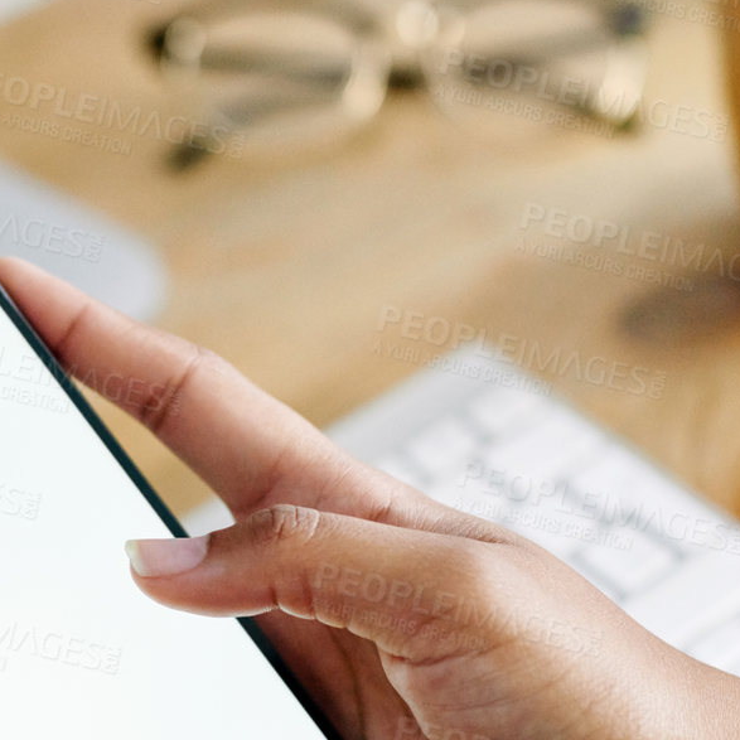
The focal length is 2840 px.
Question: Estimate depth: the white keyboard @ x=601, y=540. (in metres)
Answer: 0.595 m.

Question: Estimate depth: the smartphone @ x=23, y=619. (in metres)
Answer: 0.524 m.

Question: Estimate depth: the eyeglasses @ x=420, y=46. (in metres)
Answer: 0.748 m.

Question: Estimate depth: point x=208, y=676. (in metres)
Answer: 0.533 m.

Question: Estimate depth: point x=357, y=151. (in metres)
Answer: 0.722 m.

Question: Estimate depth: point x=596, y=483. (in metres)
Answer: 0.607 m.

